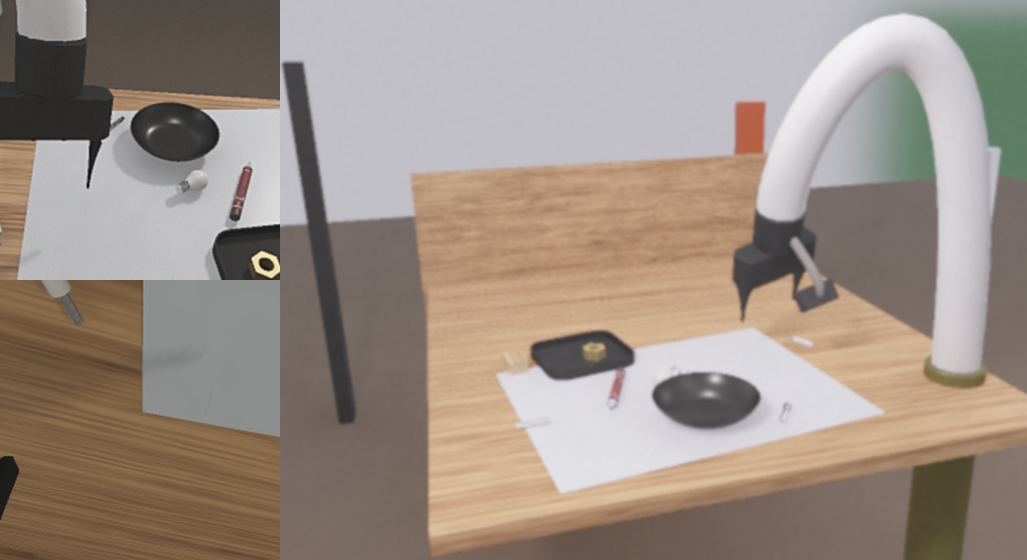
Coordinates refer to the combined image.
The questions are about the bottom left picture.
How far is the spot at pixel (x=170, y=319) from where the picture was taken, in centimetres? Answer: 17.4 cm
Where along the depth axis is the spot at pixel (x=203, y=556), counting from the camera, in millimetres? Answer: 489 mm
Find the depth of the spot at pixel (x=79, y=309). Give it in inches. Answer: 7.2 in
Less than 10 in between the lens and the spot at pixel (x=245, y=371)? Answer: yep
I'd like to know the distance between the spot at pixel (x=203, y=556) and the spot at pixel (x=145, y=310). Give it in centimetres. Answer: 38.4 cm
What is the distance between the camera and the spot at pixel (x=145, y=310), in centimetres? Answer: 17.3 cm
